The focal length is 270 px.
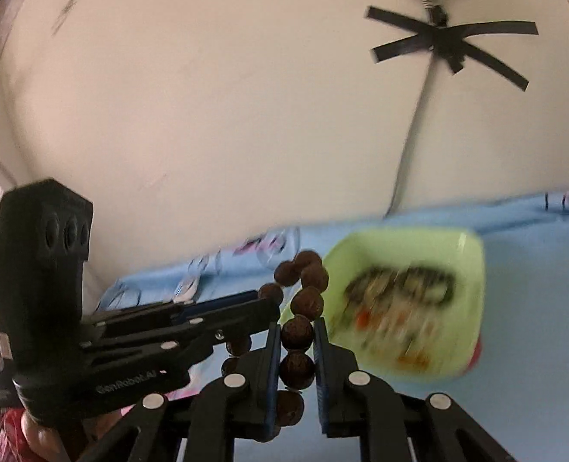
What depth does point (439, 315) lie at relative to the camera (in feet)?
0.697

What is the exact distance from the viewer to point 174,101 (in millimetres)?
352

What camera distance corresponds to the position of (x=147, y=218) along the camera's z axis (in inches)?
20.01

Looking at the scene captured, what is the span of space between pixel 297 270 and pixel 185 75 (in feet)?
1.133

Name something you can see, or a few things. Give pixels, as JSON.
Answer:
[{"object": "blue cartoon-pig bedsheet", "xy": [553, 315]}]

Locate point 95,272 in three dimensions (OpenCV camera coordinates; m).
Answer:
(-0.655, 0.119, 0.736)

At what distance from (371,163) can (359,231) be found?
3.51 inches

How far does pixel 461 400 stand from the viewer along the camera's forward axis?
13.6 centimetres

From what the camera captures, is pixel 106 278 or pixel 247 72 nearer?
pixel 247 72

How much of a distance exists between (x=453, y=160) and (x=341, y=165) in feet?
0.484

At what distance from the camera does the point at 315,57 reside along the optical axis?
0.877 ft

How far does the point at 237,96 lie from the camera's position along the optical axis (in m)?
0.324

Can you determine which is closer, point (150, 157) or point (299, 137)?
point (299, 137)

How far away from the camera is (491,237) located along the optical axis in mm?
249

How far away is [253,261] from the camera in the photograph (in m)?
0.414

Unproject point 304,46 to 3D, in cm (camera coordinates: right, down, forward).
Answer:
(2.1, -22.5, 26.3)

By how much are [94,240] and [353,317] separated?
0.737m

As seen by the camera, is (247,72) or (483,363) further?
(247,72)
